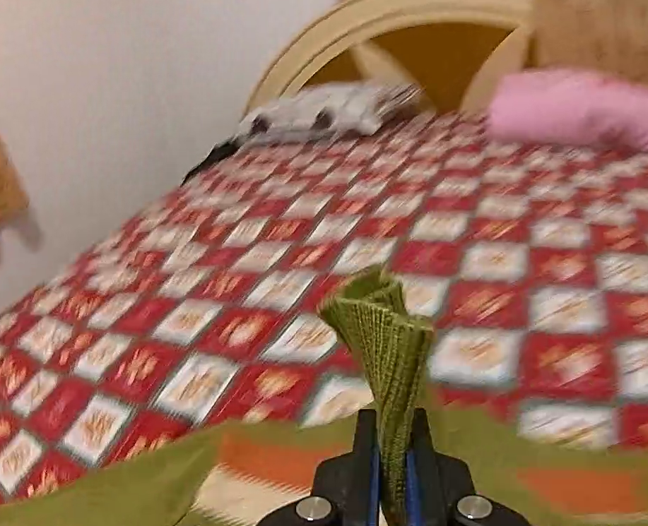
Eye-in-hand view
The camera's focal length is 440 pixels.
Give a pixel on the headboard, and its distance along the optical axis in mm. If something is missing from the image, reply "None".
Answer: <403, 29>, 1448 millimeters
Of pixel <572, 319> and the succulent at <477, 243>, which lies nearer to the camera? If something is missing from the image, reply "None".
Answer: None
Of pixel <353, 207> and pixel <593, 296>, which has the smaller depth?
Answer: Pixel <593, 296>
